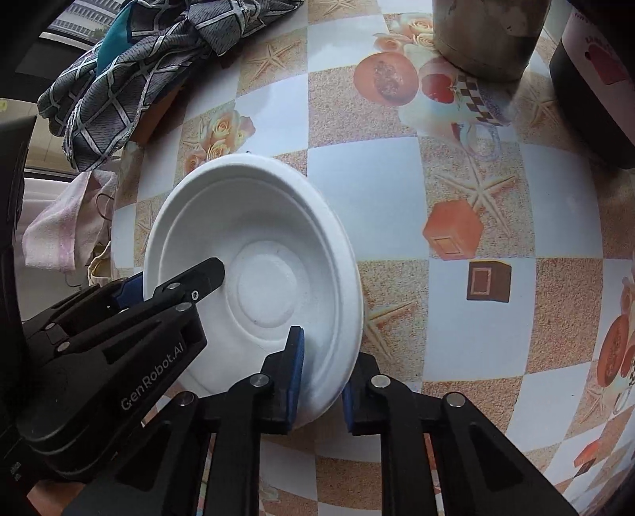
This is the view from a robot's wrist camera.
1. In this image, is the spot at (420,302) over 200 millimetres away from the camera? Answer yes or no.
No
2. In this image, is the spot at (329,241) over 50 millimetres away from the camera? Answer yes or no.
Yes
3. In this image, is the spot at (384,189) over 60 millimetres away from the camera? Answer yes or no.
Yes
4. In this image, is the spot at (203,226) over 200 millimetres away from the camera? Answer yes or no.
No
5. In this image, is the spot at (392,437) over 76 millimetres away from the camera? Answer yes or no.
No
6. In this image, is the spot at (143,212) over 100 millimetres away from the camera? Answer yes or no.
Yes
